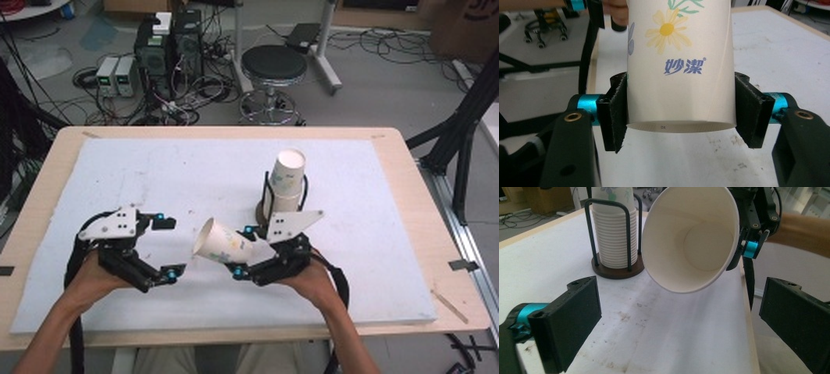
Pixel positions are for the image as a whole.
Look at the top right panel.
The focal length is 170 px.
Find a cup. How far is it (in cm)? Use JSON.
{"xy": [680, 66], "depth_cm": 7.6}
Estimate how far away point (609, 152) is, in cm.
19.9
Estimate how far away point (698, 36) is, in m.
0.076
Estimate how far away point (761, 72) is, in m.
0.300
